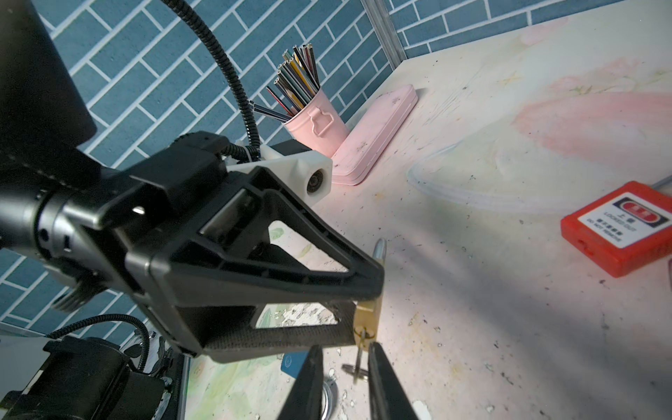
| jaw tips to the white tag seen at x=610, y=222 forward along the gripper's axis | 66 millimeters |
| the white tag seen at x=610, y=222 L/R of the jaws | Right |
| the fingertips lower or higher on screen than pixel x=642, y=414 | Higher |
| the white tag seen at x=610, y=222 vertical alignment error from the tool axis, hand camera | 21 millimeters up |
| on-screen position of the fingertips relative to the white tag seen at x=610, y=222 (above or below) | Below |
